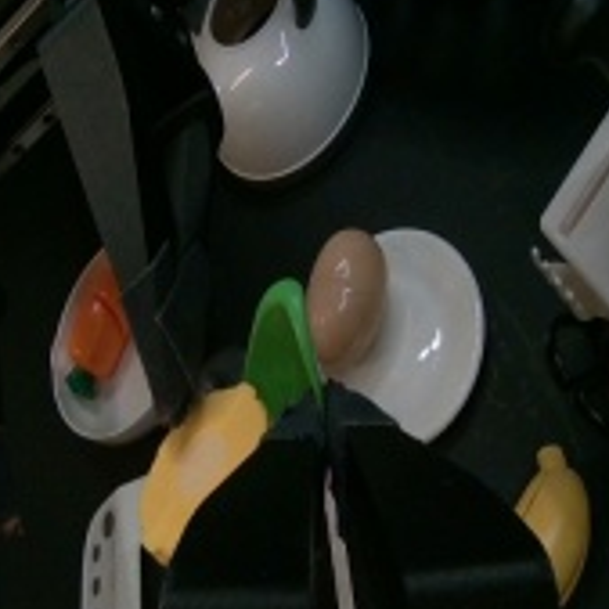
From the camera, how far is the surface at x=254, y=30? 37.5 cm
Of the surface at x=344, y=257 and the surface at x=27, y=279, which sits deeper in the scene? the surface at x=27, y=279
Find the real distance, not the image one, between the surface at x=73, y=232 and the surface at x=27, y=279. 5.4 cm
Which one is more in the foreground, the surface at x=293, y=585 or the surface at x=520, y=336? the surface at x=293, y=585
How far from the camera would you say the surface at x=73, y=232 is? 47.5 cm
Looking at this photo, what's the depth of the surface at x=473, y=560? 7.5 cm
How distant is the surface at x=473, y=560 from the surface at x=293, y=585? 2.5 cm
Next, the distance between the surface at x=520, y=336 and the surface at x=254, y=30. 22.1 cm
